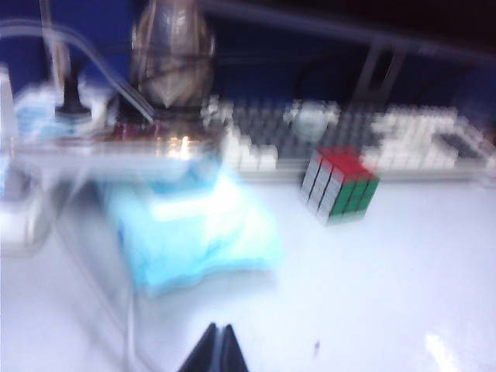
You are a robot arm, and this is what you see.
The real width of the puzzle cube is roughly 7.6 centimeters.
